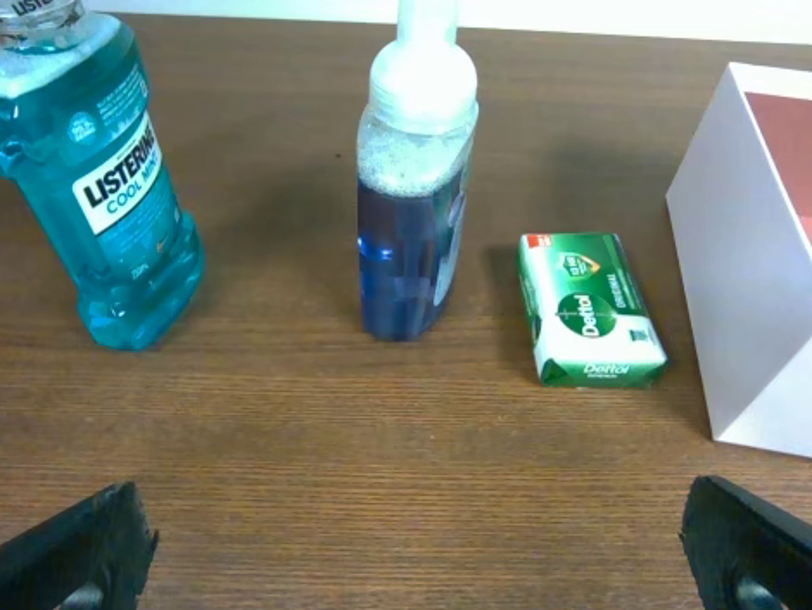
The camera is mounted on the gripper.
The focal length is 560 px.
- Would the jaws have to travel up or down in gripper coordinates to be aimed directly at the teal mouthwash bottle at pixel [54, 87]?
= up
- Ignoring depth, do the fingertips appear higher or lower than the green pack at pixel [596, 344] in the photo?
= Lower
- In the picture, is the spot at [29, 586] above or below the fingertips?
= Below
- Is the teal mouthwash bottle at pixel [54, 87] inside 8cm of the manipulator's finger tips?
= No
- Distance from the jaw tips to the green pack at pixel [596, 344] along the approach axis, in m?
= 0.15
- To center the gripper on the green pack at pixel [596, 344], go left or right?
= right
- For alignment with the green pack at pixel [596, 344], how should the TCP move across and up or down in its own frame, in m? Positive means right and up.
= (0.08, -0.05)
